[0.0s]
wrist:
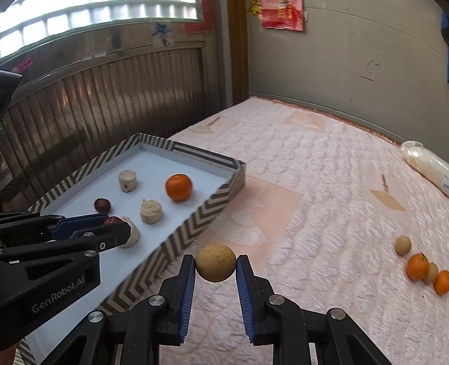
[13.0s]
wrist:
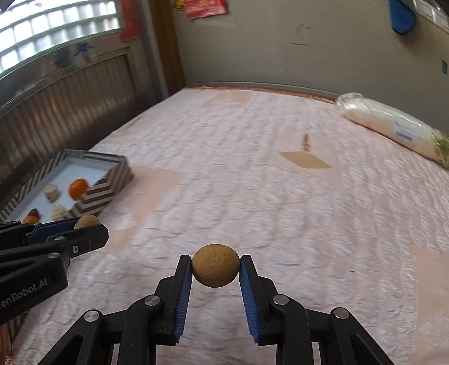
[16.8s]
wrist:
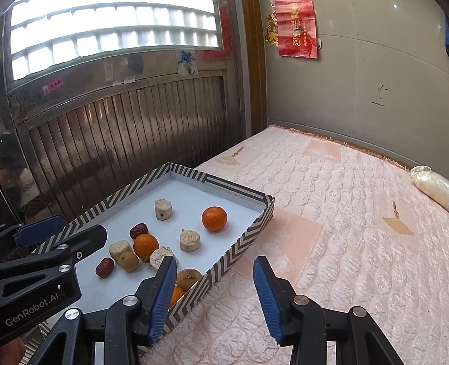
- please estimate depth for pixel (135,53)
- 368 millimetres
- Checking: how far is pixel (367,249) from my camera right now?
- 225 millimetres
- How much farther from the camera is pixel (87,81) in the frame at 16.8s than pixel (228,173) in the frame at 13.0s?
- 45 millimetres
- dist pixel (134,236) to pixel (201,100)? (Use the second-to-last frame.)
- 428 millimetres
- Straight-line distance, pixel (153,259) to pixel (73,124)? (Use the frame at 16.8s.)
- 321 millimetres
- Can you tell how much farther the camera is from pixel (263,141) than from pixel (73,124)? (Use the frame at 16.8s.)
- 263 millimetres
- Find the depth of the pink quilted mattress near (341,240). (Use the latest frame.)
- 245 millimetres
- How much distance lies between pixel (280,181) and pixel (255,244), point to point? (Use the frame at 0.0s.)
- 117 millimetres
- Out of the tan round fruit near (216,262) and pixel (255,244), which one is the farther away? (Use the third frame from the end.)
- pixel (255,244)
